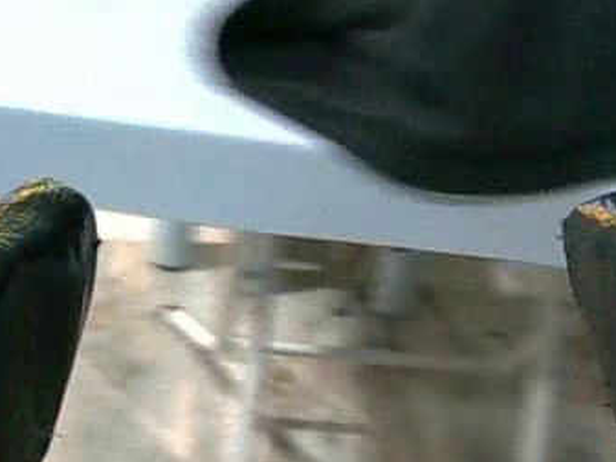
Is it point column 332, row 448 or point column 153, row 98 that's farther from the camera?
point column 332, row 448
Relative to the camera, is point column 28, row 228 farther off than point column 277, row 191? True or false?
false
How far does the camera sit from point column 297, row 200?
26.3 cm
